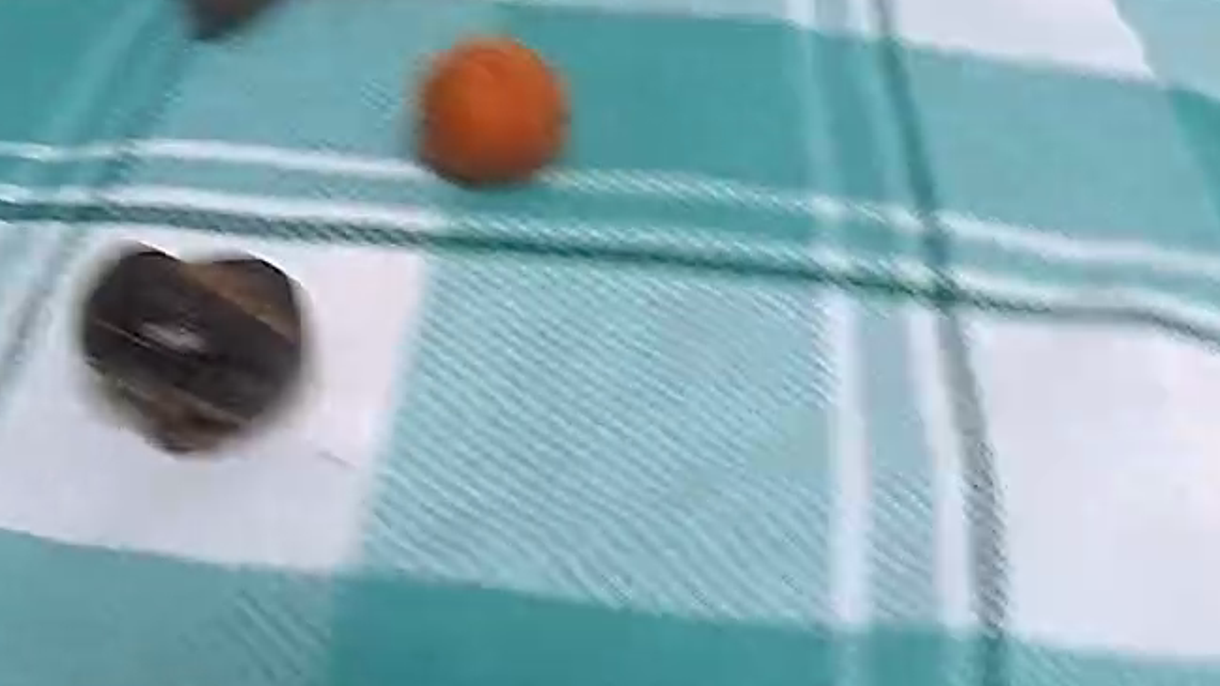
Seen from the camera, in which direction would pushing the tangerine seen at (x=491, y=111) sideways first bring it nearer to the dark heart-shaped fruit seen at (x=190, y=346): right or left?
left

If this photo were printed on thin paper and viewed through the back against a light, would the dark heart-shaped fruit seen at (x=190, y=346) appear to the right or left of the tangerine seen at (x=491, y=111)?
right

